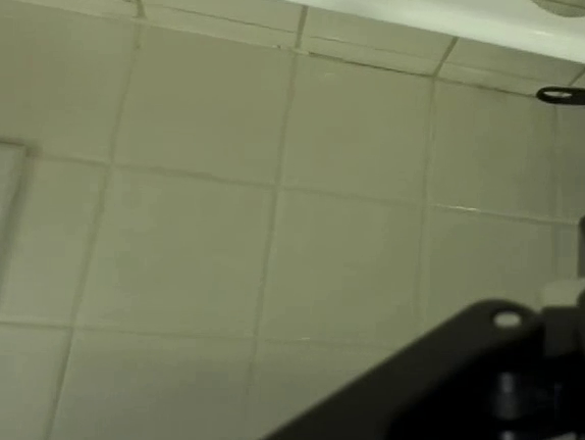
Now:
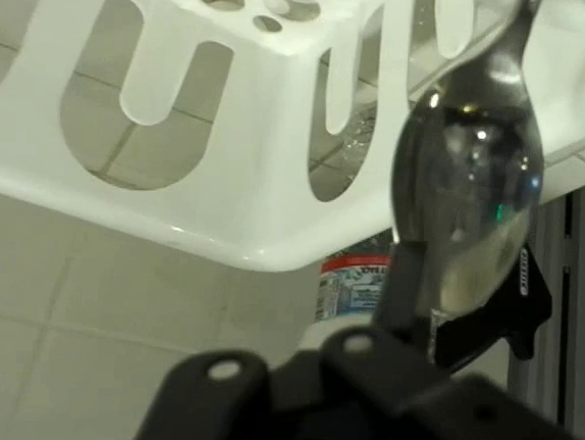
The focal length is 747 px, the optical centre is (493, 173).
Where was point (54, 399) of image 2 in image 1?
[455, 262]
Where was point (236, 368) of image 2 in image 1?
on the gripper
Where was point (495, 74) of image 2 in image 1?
out of view
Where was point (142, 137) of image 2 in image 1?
hidden
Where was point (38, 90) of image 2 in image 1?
out of view
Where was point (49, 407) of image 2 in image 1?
[453, 269]
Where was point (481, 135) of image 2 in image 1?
out of view
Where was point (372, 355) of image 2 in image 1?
on the gripper
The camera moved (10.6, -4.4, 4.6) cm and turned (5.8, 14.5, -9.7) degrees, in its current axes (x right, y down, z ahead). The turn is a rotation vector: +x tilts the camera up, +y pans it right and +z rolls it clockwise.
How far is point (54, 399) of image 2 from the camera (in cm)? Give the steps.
In image 1: (455, 262)
Lens distortion: small
Corrected for the turn = (455, 262) rotated by (-5.8, -14.5, 9.7) degrees = (235, 321)
Shift in x = 235 - 54 = 181 px
Pixels from centre = 235 - 493 = -258 px
Depth = (focal length × move right - pixels from centre × move ahead) / shift = (747 × 10.6 - (-258) × 4.6) / 181 = (7918.2 - (-1186.8)) / 181 = 9105 / 181 = 50.3 cm
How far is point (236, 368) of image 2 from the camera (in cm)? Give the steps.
In image 1: it moves with the camera, so can't triangulate
Depth ≈ 10.7 cm
